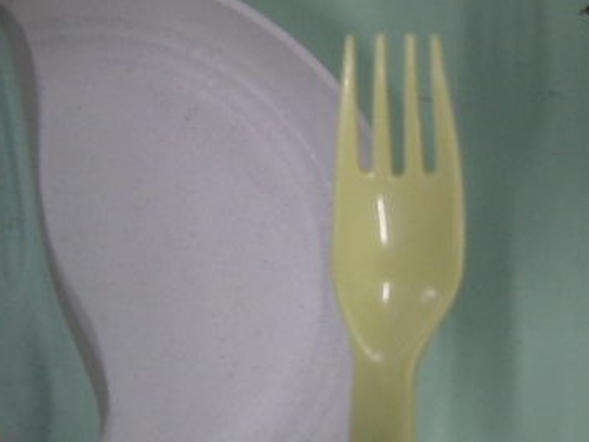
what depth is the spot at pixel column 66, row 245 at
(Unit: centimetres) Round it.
25
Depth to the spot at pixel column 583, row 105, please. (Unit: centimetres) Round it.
25
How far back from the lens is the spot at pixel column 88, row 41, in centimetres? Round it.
24
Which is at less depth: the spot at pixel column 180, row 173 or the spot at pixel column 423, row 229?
spot at pixel column 423, row 229
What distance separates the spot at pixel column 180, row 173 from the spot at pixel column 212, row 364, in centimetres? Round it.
6
